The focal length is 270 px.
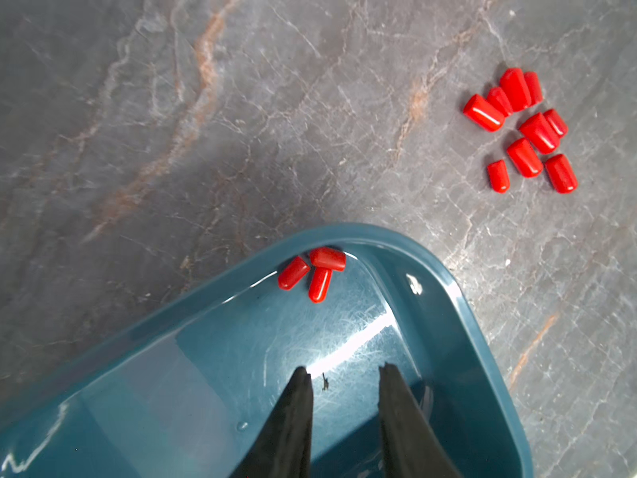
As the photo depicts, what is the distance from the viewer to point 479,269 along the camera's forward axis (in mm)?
162

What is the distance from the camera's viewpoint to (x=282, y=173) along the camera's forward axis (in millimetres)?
143

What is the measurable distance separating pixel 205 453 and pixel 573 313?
0.822 ft

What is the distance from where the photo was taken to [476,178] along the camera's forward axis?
154mm

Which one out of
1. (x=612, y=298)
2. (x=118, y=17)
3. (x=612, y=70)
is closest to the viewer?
(x=118, y=17)

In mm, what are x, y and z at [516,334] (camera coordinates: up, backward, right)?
(-60, -172, 135)

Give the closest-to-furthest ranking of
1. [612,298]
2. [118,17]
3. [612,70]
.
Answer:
1. [118,17]
2. [612,70]
3. [612,298]

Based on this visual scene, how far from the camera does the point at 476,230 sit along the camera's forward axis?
15.9 cm

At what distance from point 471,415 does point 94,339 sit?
192 mm

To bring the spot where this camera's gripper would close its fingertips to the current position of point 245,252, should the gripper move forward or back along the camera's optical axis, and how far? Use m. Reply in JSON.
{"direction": "forward", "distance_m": 0.050}

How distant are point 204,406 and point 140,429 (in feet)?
0.106

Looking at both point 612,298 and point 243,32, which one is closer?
point 243,32

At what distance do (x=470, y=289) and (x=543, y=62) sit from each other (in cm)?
13.9

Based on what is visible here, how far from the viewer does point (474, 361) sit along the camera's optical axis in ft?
0.344

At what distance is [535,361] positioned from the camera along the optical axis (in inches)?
6.95

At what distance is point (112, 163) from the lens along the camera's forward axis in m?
0.134

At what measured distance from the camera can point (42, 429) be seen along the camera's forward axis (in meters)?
0.140

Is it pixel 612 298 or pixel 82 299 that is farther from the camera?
pixel 612 298

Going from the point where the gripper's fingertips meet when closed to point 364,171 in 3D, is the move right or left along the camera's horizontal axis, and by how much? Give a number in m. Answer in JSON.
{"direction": "right", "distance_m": 0.018}

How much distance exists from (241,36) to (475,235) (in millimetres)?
165

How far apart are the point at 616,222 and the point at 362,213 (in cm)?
18.7

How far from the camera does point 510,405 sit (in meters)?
0.105

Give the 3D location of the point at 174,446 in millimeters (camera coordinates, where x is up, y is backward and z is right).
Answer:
(-103, -152, -76)

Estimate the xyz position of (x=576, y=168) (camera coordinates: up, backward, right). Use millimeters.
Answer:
(44, -162, 172)

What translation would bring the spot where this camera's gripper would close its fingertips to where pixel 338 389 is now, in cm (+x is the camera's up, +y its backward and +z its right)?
(-3.5, -6.2, 0.4)

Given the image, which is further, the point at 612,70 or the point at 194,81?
the point at 612,70

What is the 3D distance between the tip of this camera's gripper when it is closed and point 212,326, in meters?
0.080
